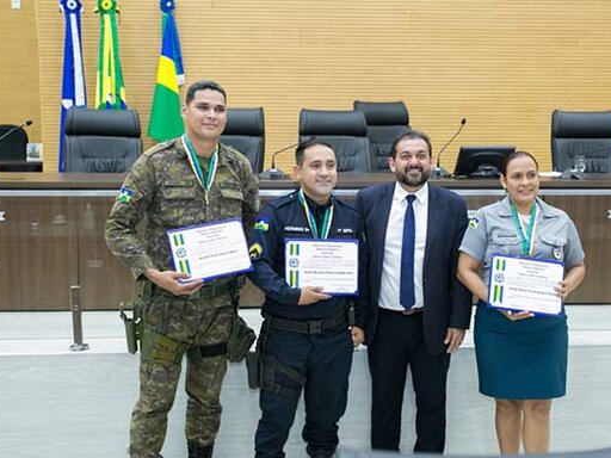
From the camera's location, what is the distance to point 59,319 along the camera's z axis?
3530 mm

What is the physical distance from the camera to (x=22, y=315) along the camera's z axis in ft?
11.8

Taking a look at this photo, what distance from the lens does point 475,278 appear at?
244cm

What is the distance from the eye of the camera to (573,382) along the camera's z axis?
299 cm

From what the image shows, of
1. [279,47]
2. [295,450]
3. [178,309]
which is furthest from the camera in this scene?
[279,47]

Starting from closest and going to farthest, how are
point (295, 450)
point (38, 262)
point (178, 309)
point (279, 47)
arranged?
point (178, 309) → point (295, 450) → point (38, 262) → point (279, 47)

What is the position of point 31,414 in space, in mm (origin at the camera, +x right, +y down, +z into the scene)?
(-1105, 749, 2920)

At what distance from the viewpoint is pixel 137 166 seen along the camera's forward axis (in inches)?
95.1

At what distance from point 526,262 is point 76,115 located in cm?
391

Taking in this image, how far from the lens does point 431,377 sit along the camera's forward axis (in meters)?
2.55

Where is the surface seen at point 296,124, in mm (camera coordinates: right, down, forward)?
(-89, -1050, 7159)

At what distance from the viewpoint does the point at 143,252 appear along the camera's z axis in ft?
7.78

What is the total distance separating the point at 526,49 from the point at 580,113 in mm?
1580

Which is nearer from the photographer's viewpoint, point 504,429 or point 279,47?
point 504,429

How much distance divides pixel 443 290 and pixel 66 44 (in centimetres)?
538

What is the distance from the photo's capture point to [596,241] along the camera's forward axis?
12.3ft

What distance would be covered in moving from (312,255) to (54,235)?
1.81 metres

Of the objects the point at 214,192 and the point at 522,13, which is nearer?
the point at 214,192

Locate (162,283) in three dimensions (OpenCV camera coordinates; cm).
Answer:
(-46, 18, 233)

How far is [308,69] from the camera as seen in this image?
23.0 ft

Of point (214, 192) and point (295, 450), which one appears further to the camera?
point (295, 450)

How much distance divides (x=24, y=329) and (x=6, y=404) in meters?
0.49

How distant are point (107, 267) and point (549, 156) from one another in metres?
5.16
